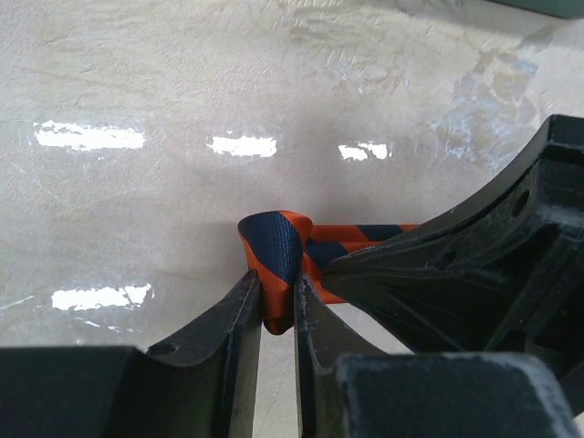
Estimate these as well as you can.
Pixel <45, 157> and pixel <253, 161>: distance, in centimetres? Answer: 9.6 cm
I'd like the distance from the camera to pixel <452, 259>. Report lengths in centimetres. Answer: 11.8 cm
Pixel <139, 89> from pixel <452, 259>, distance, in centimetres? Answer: 15.8 cm
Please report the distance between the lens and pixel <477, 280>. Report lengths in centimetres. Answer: 11.1 cm
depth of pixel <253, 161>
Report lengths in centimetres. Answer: 18.8 cm
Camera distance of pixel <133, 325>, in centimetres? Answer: 17.9 cm
